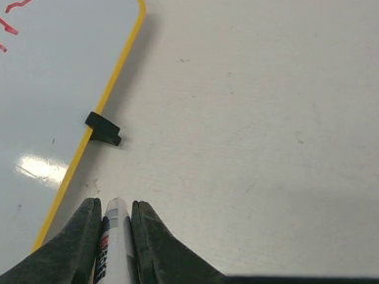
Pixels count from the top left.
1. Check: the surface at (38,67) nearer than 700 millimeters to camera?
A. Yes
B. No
A. Yes
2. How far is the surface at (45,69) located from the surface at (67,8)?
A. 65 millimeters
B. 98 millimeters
A. 65 millimeters
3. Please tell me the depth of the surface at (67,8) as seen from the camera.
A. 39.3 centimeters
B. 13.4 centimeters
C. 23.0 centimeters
A. 39.3 centimeters
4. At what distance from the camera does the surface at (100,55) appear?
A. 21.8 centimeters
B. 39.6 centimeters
B. 39.6 centimeters
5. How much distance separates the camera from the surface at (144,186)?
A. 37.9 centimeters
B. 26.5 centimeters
A. 37.9 centimeters
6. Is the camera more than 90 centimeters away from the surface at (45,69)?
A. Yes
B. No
B. No
